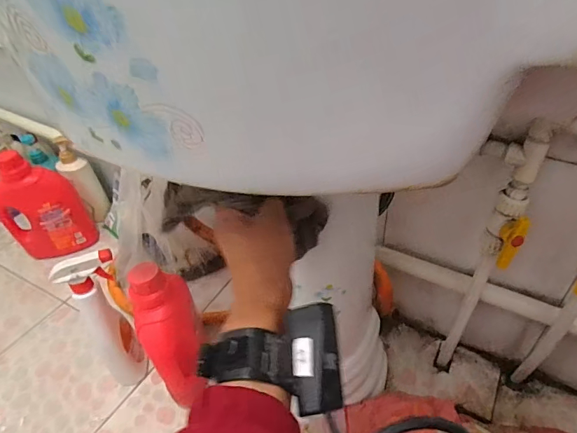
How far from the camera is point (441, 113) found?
0.580ft

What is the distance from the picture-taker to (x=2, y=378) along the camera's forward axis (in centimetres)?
81.8

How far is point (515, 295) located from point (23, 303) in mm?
1012

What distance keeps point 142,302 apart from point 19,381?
397 millimetres

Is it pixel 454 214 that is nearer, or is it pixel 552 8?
pixel 552 8

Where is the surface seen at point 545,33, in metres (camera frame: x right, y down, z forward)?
(0.096, -0.068, 0.141)

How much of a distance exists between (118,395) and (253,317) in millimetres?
604

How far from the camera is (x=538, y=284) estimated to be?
0.609 metres

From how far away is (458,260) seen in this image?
62.7cm

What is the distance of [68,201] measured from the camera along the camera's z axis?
1.008m

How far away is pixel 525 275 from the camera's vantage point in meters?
0.620

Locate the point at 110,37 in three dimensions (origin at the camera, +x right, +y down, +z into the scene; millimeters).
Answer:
(-67, -68, 159)

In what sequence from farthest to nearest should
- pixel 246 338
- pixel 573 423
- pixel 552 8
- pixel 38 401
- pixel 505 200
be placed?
pixel 38 401 > pixel 573 423 > pixel 505 200 > pixel 246 338 > pixel 552 8

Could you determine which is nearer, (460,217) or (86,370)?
(460,217)

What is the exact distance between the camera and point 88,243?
3.444 feet

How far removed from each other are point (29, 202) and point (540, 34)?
1.067m

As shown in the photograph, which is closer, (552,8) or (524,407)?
(552,8)

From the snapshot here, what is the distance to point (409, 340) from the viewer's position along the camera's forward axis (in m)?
0.791

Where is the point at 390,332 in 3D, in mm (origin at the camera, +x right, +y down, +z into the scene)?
(211, 239, 808)

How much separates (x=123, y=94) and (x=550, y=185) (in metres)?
0.565

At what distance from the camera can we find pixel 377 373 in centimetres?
68.6

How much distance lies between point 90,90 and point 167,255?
28.83 inches

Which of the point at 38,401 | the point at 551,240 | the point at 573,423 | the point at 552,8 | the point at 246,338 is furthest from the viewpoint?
the point at 38,401
